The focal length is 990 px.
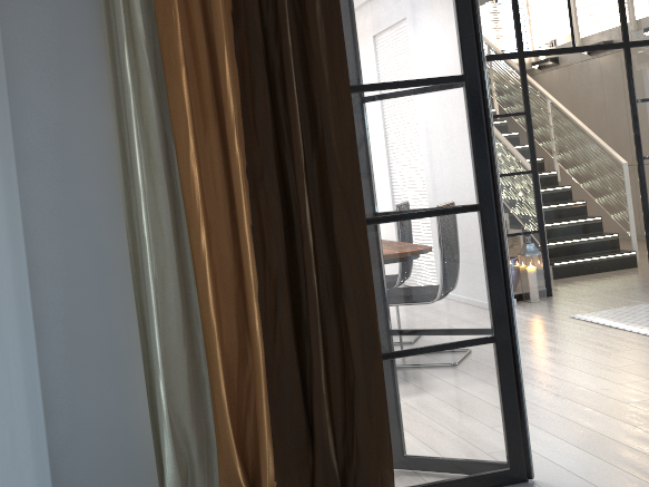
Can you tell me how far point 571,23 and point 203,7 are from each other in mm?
6100

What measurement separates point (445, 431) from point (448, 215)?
84 cm

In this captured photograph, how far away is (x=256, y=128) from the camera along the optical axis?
3.38 m

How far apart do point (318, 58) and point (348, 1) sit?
0.51m

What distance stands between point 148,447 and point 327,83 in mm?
1397

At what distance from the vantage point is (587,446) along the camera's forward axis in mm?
4390

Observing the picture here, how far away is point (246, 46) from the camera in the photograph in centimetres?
337

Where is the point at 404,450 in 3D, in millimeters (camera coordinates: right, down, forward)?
(307, 795, 3894)

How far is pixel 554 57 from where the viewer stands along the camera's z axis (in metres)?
13.9

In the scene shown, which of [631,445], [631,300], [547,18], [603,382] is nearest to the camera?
[631,445]

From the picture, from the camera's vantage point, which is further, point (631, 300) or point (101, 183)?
point (631, 300)

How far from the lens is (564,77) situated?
13.8 metres

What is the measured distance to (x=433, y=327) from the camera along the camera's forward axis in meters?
3.90

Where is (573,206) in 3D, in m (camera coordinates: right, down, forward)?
(2.71, -0.41, 10.83)

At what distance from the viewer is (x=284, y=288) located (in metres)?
3.41

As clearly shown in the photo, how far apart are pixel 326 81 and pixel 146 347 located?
1.09m

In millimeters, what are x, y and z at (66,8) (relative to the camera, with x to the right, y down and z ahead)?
(-885, -804, 3304)

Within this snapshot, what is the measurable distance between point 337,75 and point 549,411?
7.90ft

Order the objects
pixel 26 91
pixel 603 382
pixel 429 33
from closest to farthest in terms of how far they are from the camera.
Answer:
pixel 26 91, pixel 429 33, pixel 603 382

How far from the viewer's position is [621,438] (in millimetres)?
4449

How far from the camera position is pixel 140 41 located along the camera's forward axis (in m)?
3.30

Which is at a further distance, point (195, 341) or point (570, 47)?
point (570, 47)
